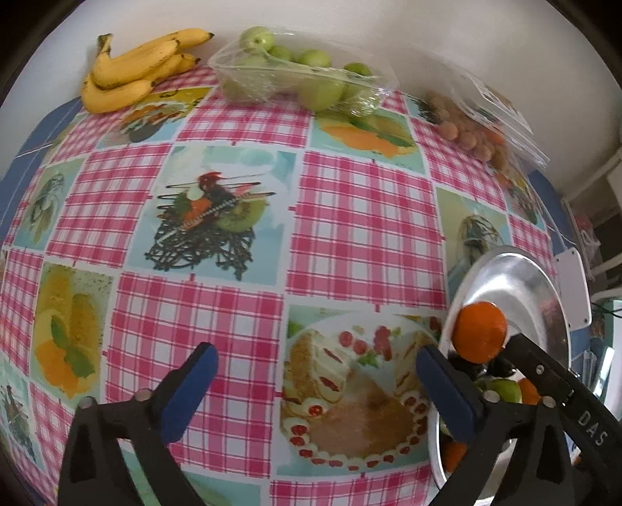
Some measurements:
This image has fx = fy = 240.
- Which is closer to where the photo was taken from, the surface at <371, 164> or the surface at <500, 319>?
- The surface at <500, 319>
- What is the depth value of the surface at <414, 443>?
- 12.9 centimeters
- How far back from the lens is the surface at <406, 416>?
- 13.6 centimeters
- From where this photo was taken, how far away is the surface at <136, 260>?
- 13.7 centimeters
- How far back from the lens is the surface at <397, 281>?
- 16.4 centimeters
- The surface at <400, 408> is how far from the camera?
- 13.7 centimeters
